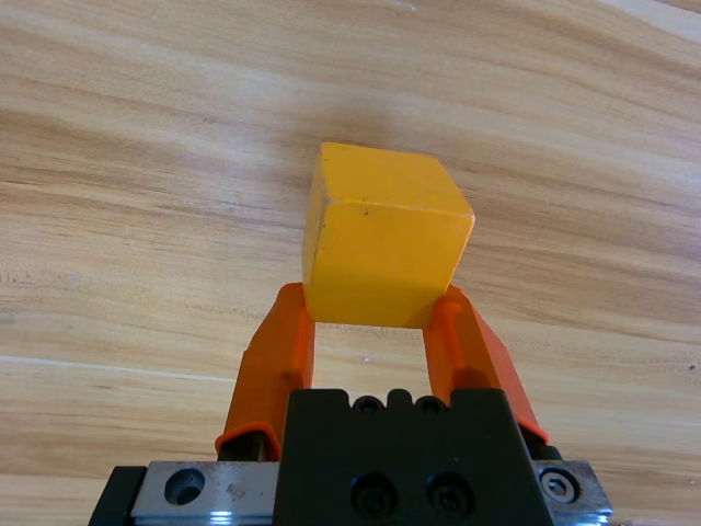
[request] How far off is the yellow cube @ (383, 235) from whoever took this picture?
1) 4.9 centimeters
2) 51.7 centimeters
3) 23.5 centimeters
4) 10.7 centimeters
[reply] 4
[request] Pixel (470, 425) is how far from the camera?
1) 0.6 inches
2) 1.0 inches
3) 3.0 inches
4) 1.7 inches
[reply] 3
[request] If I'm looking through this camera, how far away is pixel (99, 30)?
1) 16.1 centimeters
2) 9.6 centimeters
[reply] 1
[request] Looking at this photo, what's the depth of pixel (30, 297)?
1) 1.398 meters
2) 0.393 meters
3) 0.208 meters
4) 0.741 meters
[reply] 3
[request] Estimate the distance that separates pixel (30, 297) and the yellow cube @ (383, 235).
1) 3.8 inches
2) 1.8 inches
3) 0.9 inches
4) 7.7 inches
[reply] 4
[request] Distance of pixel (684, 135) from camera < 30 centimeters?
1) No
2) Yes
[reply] 2
